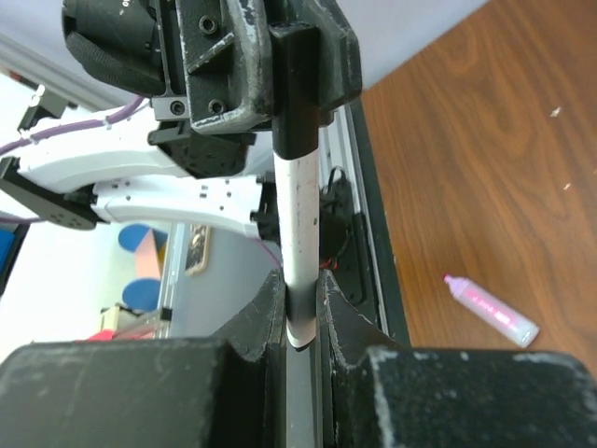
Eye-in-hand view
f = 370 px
Is it more than 5 m from the camera to pixel (32, 276)? (yes/no)
no

Of pixel (26, 290) and pixel (79, 205), which is a longer way from the camera?
pixel (26, 290)

distance camera pixel (22, 324)
1.93 m

Can you tell how far pixel (64, 280) is from the camera?
2.13 m

